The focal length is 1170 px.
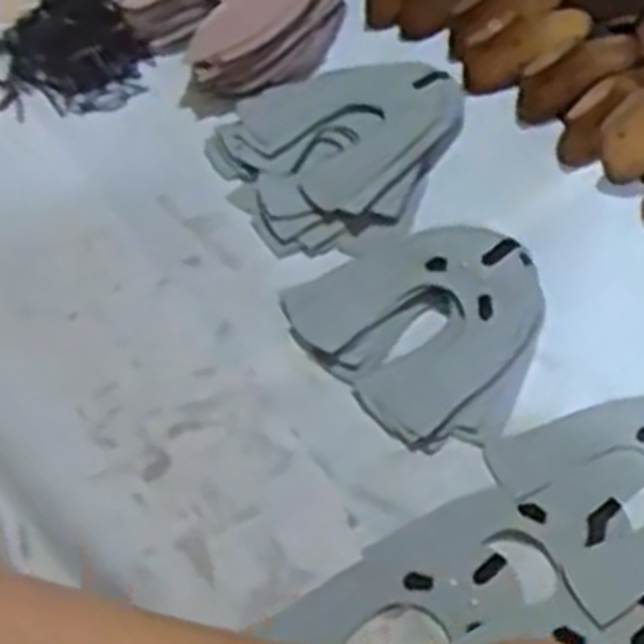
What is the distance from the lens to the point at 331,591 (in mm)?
781

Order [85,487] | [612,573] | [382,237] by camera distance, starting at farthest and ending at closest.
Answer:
[382,237], [85,487], [612,573]

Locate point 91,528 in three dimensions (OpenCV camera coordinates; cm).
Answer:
(-15.5, 14.1, 82.7)

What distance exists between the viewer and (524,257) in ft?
2.95

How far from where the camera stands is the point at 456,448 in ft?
2.74

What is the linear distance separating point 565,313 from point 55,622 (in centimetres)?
52.3

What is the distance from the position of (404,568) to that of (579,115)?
41.7cm

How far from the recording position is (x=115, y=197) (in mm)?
1068

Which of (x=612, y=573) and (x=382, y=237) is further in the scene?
(x=382, y=237)

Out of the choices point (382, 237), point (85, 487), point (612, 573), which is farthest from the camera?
point (382, 237)

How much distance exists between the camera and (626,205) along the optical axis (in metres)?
0.96

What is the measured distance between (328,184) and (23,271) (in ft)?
0.89

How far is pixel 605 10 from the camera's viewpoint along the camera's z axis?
4.046 feet

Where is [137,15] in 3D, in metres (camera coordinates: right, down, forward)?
(-0.177, -0.299, 1.162)

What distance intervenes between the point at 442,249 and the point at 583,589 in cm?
30.2

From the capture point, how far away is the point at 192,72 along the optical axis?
1087 millimetres

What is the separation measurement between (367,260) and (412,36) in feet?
1.01

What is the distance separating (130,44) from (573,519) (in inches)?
26.09

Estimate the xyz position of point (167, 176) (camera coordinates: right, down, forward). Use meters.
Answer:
(-0.134, -0.130, 1.056)

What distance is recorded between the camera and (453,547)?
0.79m

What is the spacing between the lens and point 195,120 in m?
1.09
